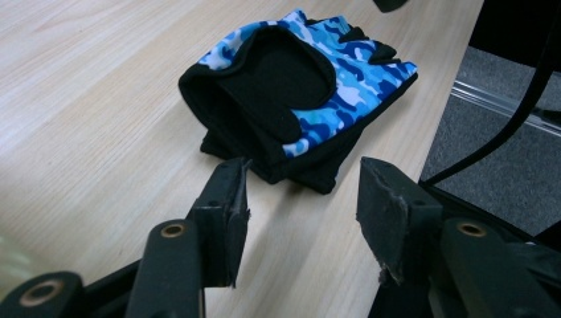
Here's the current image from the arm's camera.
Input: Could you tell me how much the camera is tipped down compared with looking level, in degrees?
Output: 60
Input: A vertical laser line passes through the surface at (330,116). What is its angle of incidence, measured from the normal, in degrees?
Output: 5
